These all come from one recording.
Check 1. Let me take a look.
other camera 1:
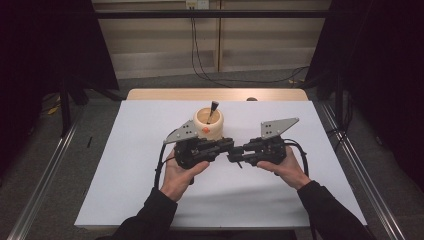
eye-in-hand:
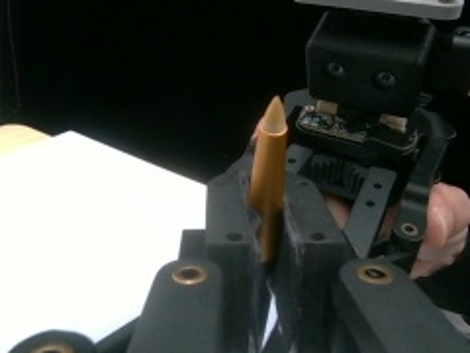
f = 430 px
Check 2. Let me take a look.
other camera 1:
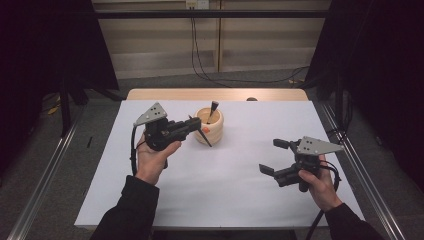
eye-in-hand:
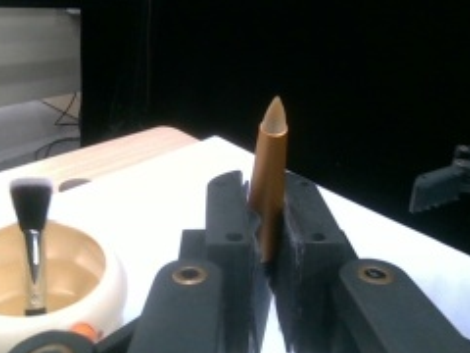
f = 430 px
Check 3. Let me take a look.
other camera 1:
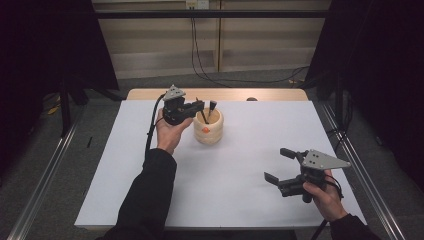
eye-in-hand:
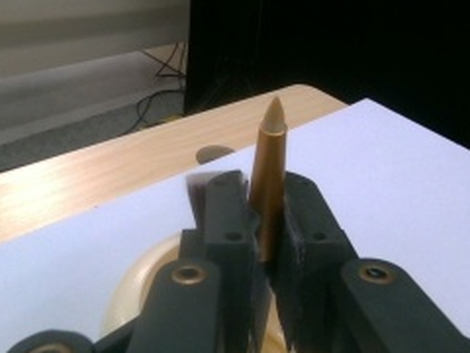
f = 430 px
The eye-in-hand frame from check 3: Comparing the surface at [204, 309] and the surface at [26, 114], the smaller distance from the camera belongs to the surface at [204, 309].
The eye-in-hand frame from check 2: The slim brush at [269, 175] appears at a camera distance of 9.0cm.
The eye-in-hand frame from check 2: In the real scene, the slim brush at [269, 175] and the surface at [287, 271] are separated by 2.0cm, point to point.
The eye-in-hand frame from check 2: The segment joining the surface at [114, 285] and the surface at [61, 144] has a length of 187.5cm.
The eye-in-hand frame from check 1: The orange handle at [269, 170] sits 9.0cm from the camera.
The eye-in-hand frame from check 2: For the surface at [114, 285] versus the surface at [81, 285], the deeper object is the surface at [81, 285].
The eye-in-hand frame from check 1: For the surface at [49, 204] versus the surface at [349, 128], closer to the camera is the surface at [349, 128].
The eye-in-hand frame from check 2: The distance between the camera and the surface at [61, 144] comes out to 193.8cm.
